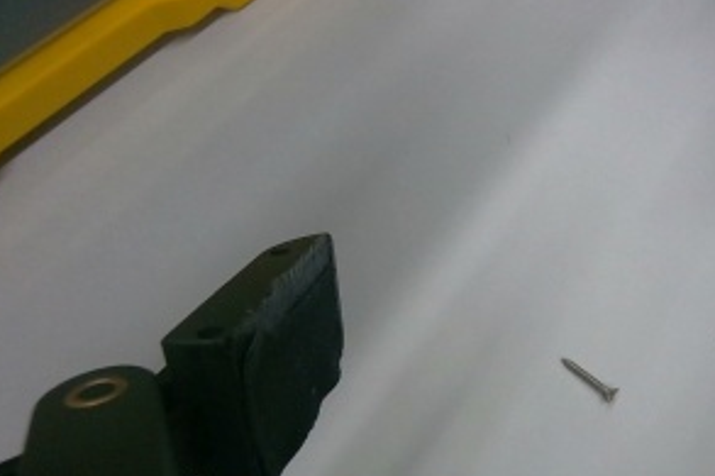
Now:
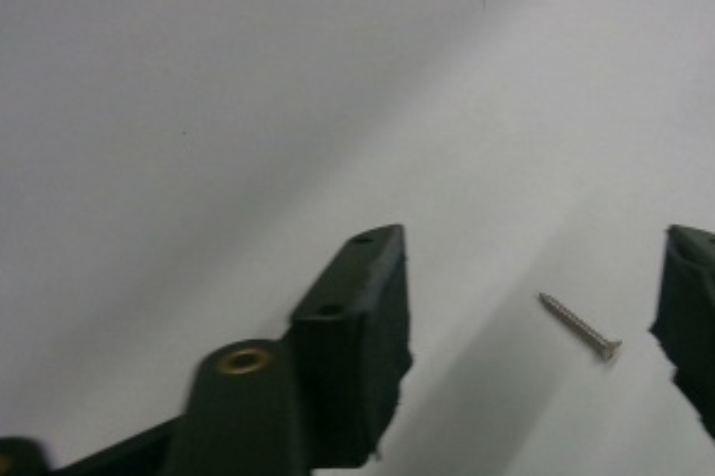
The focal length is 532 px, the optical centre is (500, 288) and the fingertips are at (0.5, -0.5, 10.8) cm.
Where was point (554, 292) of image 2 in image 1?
[571, 356]
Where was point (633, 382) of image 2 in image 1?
[634, 422]
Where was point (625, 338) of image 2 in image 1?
[621, 386]
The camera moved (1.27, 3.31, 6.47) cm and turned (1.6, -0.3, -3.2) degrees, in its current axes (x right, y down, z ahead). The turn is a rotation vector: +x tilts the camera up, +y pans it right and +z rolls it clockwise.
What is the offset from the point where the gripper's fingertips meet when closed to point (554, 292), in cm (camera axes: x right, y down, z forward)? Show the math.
In image 1: (571, 356)
Lens distortion: small
Corrected for the turn = (571, 356) rotated by (-1.6, 0.3, 3.2) degrees = (570, 375)
Parallax in y = 375 - 292 = 83 px
Pixels from centre = 375 - 288 = 87 px
Depth = (focal length * move down - pixels from centre * move ahead) / parallax = (532 * 3.31 - 87 * 6.47) / 83 = (1760.92 - 562.89) / 83 = 1198.03 / 83 = 14.4 cm
Right of the camera = (x - centre x) * depth / focal length = (554 - 500) * 14.4 / 532 = 1.5 cm
Down from the camera = (y - centre y) * depth / focal length = (292 - 288) * 14.4 / 532 = 0.1 cm
Offset = (right, down, depth) - fingertips = (1.5, 0.1, 14.4) - (0.5, -0.5, 10.8) = (1.0, 0.6, 3.6) cm
Would the fingertips close on that exact spot? no
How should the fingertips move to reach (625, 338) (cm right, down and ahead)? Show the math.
In image 1: (621, 386)
Lens distortion: small
Corrected for the turn = (621, 386) rotated by (-1.6, 0.3, 3.2) degrees = (619, 408)
Parallax in y = 408 - 338 = 70 px
Pixels from centre = 408 - 288 = 120 px
Depth = (focal length * move down - pixels from centre * move ahead) / parallax = (532 * 3.31 - 120 * 6.47) / 70 = (1760.92 - 776.4) / 70 = 984.52 / 70 = 14.1 cm
Right of the camera = (x - centre x) * depth / focal length = (625 - 500) * 14.1 / 532 = 3.3 cm
Down from the camera = (y - centre y) * depth / focal length = (338 - 288) * 14.1 / 532 = 1.3 cm
Offset = (right, down, depth) - fingertips = (3.3, 1.3, 14.1) - (0.5, -0.5, 10.8) = (2.8, 1.8, 3.3) cm
Would the fingertips close on that exact spot? no
